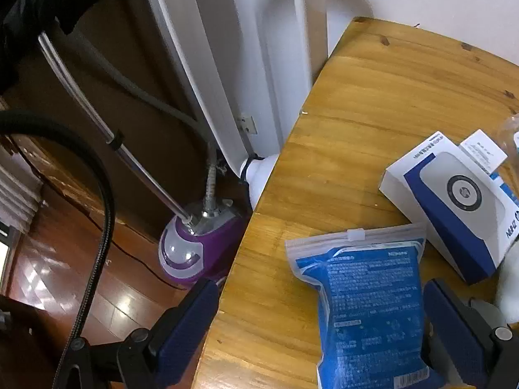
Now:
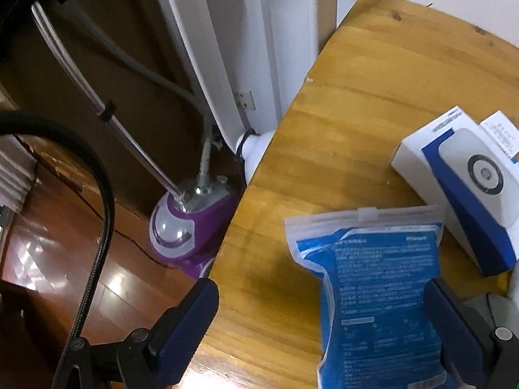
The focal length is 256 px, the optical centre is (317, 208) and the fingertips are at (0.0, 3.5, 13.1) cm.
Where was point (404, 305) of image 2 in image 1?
[387, 310]
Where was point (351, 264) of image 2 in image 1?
[341, 277]
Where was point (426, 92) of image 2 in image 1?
[412, 117]
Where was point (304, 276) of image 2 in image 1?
[304, 289]
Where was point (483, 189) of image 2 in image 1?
[462, 206]
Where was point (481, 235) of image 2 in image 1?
[460, 248]
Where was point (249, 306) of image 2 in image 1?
[258, 316]
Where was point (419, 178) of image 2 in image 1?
[403, 200]
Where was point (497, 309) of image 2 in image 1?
[484, 313]
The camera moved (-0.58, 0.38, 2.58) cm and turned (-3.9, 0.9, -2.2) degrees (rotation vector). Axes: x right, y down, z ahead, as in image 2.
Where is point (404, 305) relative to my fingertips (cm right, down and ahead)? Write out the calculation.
Same point in image 1: (387, 310)
Lens distortion: large, but it mostly cancels out here
Without the rotation = (387, 310) rotated by (3.9, -0.9, 2.2) degrees = (378, 292)
Disparity in x = 378 - 404 = -26 px
Pixels from centre = 378 - 317 = 61 px
Depth = (focal length * move right - pixels from centre * move ahead) / disparity = (256 * (-0.58) - 61 * 2.58) / (-26) = (-148.48 - 157.38) / (-26) = -305.86 / (-26) = 11.8 cm
Right of the camera: about 4.4 cm
Down from the camera: about 4.9 cm
Offset = (right, down, depth) - fingertips = (4.4, 4.9, 11.8) - (0.0, 3.5, 13.1) = (4.4, 1.4, -1.3) cm
Between the fingers? maybe
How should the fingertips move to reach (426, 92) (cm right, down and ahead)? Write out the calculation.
Same point in image 1: (412, 117)
Lens distortion: too large to triangulate
Depth by eye: about 22.6 cm
Right of the camera: about 11.2 cm
Down from the camera: about -11.9 cm
Offset = (right, down, depth) - fingertips = (11.2, -11.9, 22.6) - (0.0, 3.5, 13.1) = (11.2, -15.4, 9.5) cm
Between the fingers? no
